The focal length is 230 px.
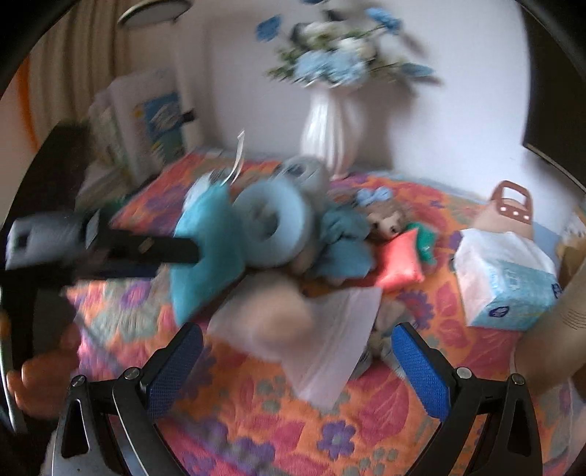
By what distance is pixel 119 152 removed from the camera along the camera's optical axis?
382 mm

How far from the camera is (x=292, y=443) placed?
4.29 inches

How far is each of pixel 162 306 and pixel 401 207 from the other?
0.265 m

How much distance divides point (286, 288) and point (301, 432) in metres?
0.102

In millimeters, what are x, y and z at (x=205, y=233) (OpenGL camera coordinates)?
(-68, 20, -163)

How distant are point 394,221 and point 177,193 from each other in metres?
0.363

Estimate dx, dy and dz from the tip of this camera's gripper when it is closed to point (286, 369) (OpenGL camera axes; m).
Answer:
(-0.007, -0.042, -0.019)

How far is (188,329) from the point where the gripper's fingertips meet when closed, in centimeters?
6.3

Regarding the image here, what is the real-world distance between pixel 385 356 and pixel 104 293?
0.301m

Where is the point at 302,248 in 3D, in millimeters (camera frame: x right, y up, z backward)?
(5, 8, -168)

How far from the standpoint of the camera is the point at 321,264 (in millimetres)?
186

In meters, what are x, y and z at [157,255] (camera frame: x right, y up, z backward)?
(-0.072, 0.002, -0.103)

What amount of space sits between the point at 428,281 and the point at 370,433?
155 mm

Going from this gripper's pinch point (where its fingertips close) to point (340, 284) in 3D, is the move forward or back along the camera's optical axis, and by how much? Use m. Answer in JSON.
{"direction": "forward", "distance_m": 0.071}

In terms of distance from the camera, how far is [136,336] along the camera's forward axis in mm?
163

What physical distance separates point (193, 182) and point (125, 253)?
14.23 inches

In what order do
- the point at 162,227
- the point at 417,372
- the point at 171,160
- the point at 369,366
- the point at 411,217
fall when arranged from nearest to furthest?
the point at 417,372
the point at 369,366
the point at 411,217
the point at 162,227
the point at 171,160

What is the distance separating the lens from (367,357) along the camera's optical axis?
139mm

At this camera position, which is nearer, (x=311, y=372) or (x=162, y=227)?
(x=311, y=372)

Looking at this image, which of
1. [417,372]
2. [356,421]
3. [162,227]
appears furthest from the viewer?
[162,227]

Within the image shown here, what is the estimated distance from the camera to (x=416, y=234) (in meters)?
0.200

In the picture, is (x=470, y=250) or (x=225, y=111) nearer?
(x=470, y=250)

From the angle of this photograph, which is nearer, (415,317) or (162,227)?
(415,317)

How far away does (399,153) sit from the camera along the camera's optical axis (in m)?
0.392

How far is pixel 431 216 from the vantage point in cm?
28.1

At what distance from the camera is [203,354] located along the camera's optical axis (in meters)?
0.156

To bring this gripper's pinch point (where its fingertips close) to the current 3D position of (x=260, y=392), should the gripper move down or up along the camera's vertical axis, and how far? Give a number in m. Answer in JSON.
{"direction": "down", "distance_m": 0.055}
